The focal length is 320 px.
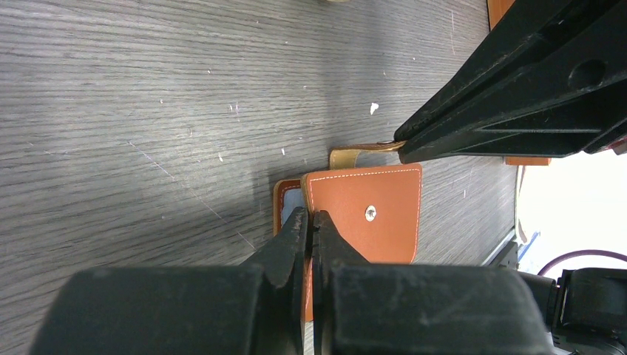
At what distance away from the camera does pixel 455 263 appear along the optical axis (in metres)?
0.330

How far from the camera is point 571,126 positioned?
129 millimetres

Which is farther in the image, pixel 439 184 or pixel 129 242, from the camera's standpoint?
pixel 439 184

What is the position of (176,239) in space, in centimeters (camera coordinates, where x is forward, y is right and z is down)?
(12.4, -5.4, 2.4)

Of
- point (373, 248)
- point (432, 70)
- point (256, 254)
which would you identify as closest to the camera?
point (256, 254)

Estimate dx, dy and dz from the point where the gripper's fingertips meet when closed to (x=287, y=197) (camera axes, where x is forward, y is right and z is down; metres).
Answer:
(0.006, -0.010, -0.009)

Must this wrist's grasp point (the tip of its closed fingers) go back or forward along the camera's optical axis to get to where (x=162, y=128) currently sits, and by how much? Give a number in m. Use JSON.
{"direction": "back", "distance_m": 0.031}

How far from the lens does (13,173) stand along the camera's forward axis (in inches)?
3.56

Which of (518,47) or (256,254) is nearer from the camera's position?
(256,254)

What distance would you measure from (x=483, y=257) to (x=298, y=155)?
33.5cm

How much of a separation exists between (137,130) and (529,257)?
0.652 m

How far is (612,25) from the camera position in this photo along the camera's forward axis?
0.300 ft

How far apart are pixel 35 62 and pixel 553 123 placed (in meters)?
0.185

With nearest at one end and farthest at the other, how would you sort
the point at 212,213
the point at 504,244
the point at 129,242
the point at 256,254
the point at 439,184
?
the point at 256,254
the point at 129,242
the point at 212,213
the point at 439,184
the point at 504,244

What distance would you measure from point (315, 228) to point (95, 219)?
0.075 m

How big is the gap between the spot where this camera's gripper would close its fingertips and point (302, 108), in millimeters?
58

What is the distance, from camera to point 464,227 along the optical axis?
0.341 meters

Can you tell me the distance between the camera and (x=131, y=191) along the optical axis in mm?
112

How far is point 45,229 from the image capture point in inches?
3.78

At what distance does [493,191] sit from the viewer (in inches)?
15.97

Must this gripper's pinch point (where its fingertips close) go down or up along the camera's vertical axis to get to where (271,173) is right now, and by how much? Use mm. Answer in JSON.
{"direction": "up", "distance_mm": 21}

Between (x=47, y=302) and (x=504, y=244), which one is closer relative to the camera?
(x=47, y=302)

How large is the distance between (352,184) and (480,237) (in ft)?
0.949

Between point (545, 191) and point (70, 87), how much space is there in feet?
1.987

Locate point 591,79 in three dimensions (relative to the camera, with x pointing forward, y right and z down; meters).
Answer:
(0.099, 0.087, -0.031)

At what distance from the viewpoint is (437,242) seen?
295 millimetres

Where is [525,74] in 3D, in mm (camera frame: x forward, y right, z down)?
(113, 76, -38)
